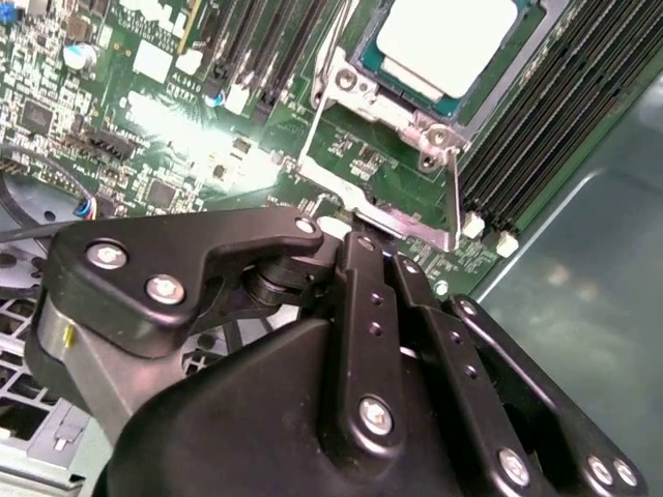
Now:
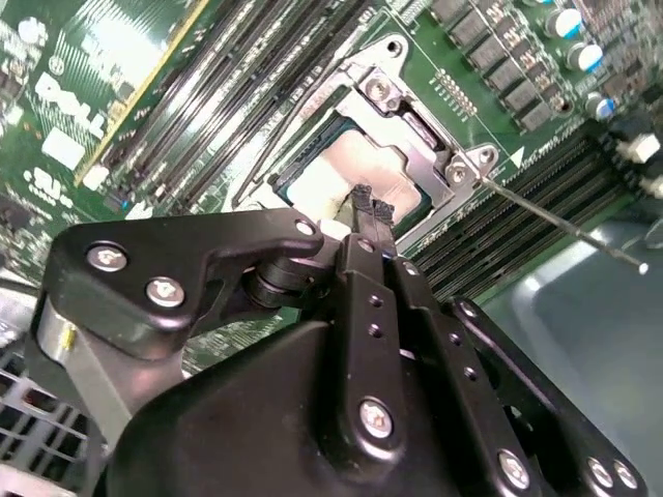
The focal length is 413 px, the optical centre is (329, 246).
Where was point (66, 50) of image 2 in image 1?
out of view
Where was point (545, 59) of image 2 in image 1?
out of view
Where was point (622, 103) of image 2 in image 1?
out of view
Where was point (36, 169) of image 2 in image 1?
[130, 93]
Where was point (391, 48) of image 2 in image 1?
out of view
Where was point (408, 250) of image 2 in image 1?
[510, 90]
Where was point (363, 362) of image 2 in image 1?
on the gripper
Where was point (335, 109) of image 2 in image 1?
out of view
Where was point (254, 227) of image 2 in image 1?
on the gripper
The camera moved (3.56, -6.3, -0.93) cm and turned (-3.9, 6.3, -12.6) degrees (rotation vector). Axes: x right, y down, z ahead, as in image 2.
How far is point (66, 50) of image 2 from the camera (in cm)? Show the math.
Match in image 1: out of view, so can't triangulate
Estimated depth ≈ 14.3 cm
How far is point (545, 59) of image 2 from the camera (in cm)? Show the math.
Match in image 1: out of view, so can't triangulate
Estimated depth ≈ 14.4 cm
